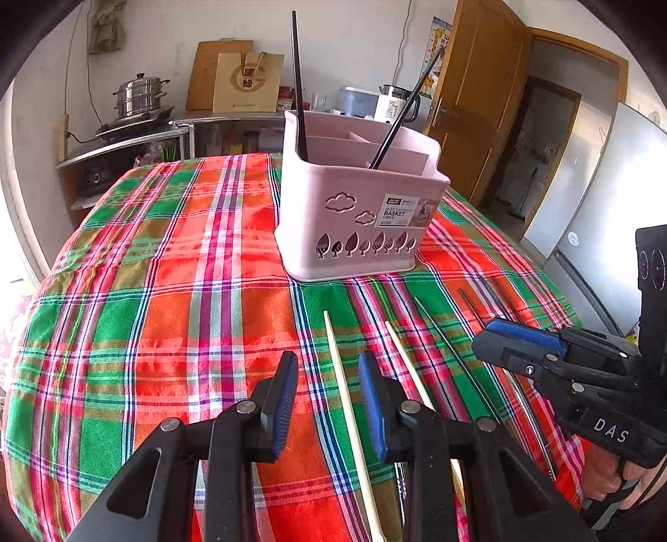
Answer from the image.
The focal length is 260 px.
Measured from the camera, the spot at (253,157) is 45.1 cm away.
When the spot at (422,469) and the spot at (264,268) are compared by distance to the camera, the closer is the spot at (422,469).
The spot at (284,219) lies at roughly 25.0 cm from the camera.
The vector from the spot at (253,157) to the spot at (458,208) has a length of 43.4 cm.
